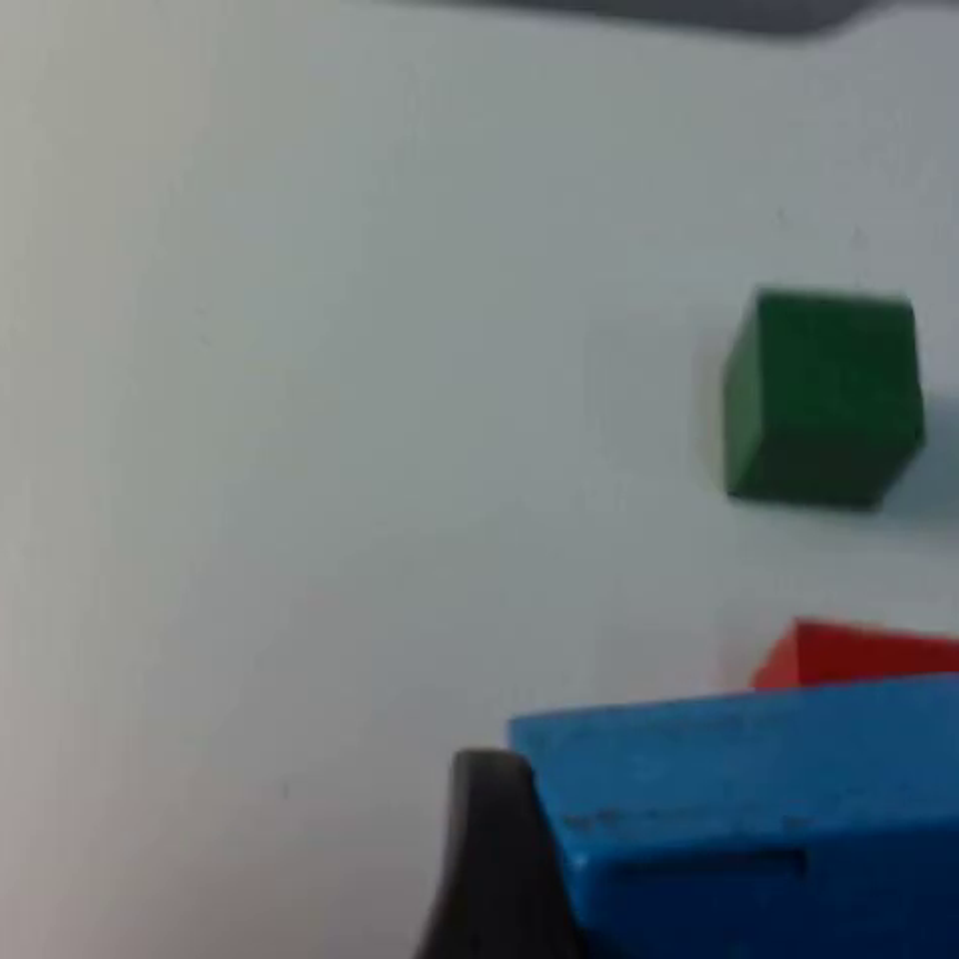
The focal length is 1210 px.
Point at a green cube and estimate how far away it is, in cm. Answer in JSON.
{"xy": [822, 390], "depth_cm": 37.2}
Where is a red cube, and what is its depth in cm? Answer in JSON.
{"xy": [816, 654], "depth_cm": 34.4}
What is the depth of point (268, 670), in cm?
39.7
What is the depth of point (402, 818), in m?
0.378
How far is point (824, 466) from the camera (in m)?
0.392
